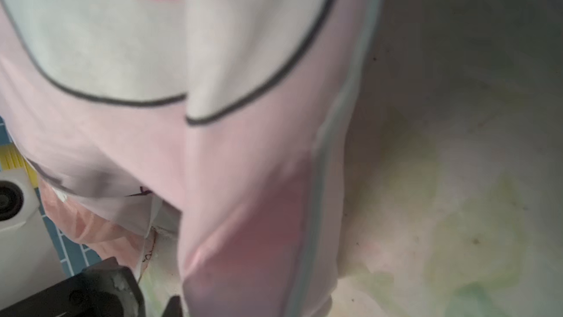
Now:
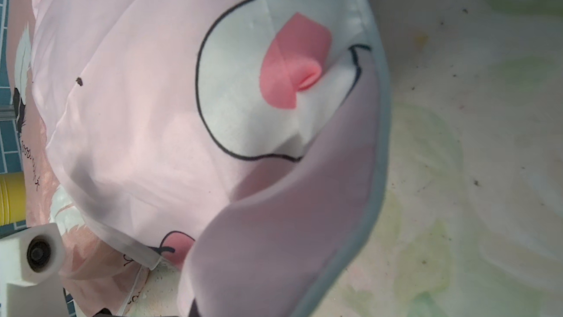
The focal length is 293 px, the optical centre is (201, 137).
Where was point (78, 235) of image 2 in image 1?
[74, 204]
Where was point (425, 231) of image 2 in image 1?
[480, 196]
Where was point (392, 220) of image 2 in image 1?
[424, 179]
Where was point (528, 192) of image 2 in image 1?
out of view
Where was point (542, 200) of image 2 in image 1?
out of view
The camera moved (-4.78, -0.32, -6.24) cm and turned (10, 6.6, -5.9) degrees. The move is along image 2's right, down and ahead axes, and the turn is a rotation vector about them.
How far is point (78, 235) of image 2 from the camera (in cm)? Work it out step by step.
Match in image 1: (74, 204)
Lens distortion: small, but non-square pixels can throw off triangulation
Depth by eye ~ 41.2 cm
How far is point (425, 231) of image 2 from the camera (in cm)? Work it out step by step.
Match in image 1: (480, 196)
Lens distortion: small, but non-square pixels can throw off triangulation
Depth by eye ~ 17.4 cm
